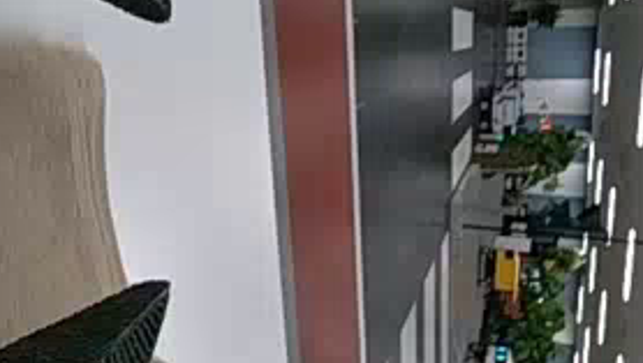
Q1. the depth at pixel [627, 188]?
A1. Estimated at 8.377m.

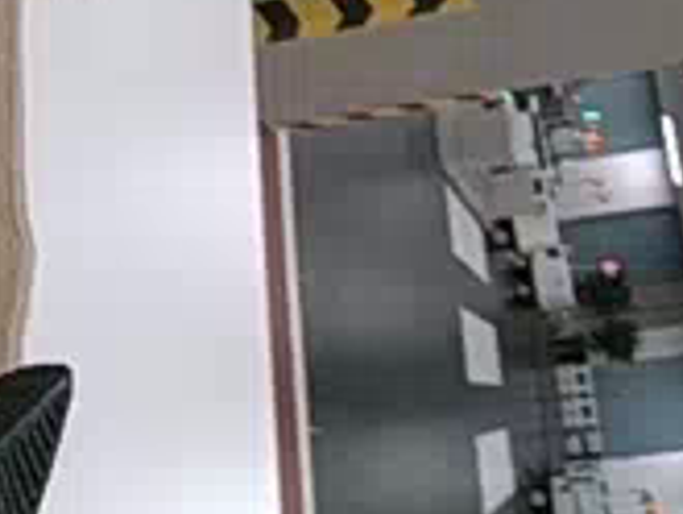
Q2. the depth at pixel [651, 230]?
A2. Estimated at 11.990m.

